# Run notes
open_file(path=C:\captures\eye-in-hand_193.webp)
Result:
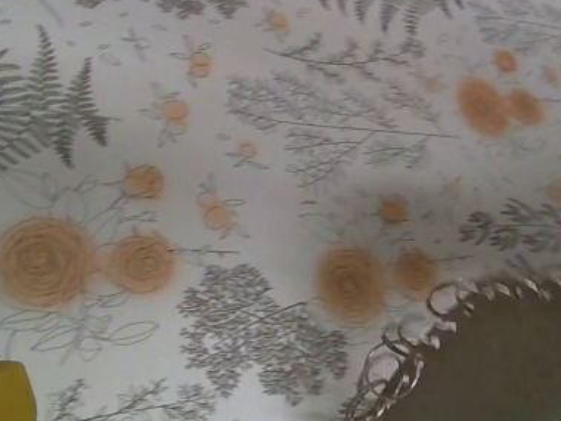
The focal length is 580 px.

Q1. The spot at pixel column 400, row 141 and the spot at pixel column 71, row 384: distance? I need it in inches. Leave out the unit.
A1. 8.8

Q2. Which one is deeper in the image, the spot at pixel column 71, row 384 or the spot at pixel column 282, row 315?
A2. spot at pixel column 282, row 315

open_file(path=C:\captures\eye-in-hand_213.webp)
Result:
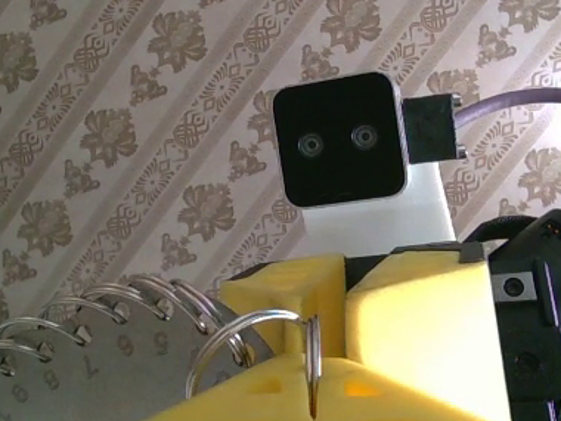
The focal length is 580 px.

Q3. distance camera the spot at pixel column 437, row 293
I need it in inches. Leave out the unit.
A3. 4.3

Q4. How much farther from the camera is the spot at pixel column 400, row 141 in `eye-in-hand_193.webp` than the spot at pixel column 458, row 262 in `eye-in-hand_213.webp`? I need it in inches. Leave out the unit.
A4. 8.9

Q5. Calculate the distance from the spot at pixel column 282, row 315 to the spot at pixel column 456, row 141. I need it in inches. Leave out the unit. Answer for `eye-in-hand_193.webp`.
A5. 6.7

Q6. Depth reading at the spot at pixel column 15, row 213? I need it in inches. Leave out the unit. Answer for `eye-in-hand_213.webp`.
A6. 27.1

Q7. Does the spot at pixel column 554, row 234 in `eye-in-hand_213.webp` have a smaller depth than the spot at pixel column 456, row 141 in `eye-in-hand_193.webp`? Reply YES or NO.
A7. YES.

